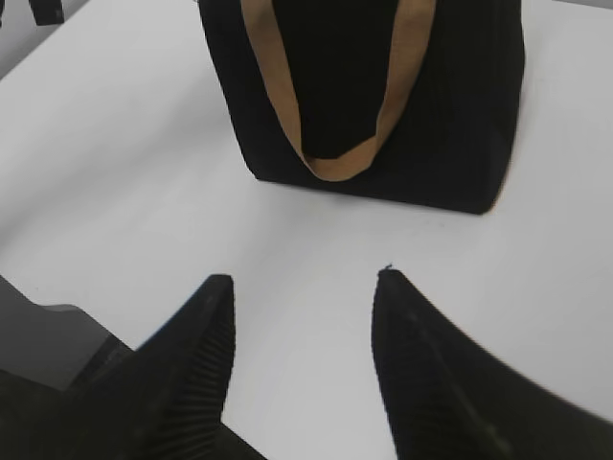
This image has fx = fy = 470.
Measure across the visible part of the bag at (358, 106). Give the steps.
Physical size ~ 26.0 cm
Opposite edges: (229, 106), (517, 106)
Apparent size = 517 - 229 = 288 px
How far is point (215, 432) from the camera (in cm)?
10.3
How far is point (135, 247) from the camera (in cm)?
50.3
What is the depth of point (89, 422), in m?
0.062
